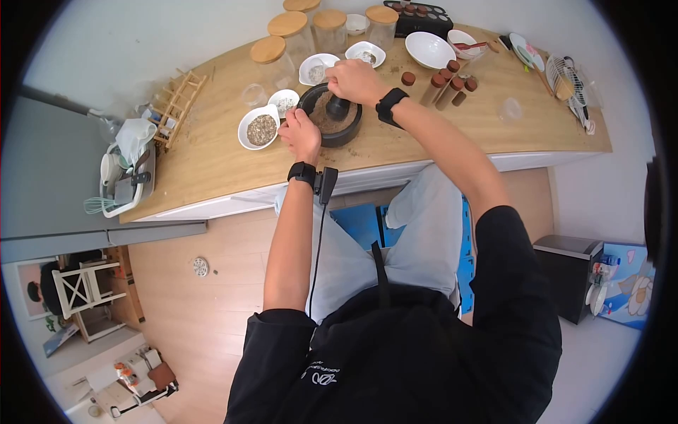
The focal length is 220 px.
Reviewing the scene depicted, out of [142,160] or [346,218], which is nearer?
[142,160]

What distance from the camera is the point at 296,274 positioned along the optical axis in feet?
1.005

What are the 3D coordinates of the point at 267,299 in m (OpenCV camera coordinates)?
(-0.090, 0.127, 0.286)

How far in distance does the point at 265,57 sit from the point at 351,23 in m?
0.346

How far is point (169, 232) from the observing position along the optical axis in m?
1.371

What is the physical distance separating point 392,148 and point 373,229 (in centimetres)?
67.2

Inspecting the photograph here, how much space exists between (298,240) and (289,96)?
404 mm

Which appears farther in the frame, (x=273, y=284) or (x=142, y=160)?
(x=142, y=160)

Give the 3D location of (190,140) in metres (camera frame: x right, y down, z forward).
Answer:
(-0.439, -0.225, 0.557)

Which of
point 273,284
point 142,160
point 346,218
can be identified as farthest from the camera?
point 346,218

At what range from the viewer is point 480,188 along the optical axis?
242mm

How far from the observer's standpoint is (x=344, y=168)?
19.80 inches

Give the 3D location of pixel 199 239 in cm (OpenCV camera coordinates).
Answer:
(-95.9, 20.3, 137.8)

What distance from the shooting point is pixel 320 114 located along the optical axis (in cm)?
45.9

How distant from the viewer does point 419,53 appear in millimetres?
463

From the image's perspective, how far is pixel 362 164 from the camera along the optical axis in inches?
19.63

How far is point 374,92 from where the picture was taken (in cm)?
32.1

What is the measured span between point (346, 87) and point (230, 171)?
370 millimetres

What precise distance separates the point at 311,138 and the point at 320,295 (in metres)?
0.363

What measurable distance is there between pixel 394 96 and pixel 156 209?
76.4cm

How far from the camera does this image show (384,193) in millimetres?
1243

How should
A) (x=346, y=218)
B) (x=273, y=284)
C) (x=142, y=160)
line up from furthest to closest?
(x=346, y=218), (x=142, y=160), (x=273, y=284)
